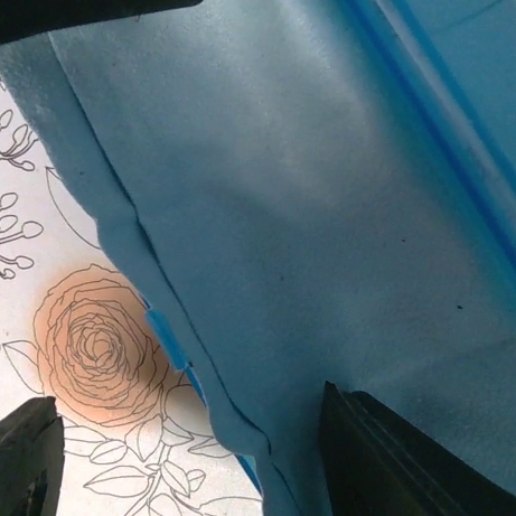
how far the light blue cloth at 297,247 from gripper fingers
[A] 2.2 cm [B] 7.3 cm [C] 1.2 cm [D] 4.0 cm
D
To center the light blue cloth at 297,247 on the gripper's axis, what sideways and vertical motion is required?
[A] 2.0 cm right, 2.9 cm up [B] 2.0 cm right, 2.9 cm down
A
